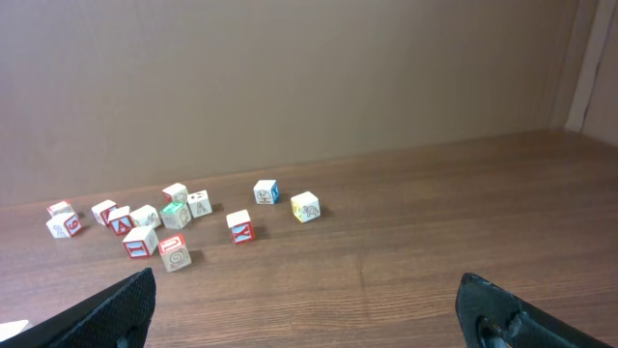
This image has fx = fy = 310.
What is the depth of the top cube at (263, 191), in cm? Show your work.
Real size ~ 3.9 cm
Edges: (254, 191), (278, 191)
Apparent size = 278 - 254 = 24 px
Distance from the camera = focal length * real size / apparent size = 310 * 3.9 / 24 = 50.4 cm
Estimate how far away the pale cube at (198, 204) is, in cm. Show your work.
Real size ~ 3.9 cm
Edges: (195, 192), (202, 215)
Apparent size = sqrt((202 - 195)**2 + (215 - 192)**2) = 24 px
Distance from the camera = focal length * real size / apparent size = 310 * 3.9 / 24 = 50.4 cm
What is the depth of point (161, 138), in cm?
61.1
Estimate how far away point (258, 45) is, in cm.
54.3
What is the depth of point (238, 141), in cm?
62.0
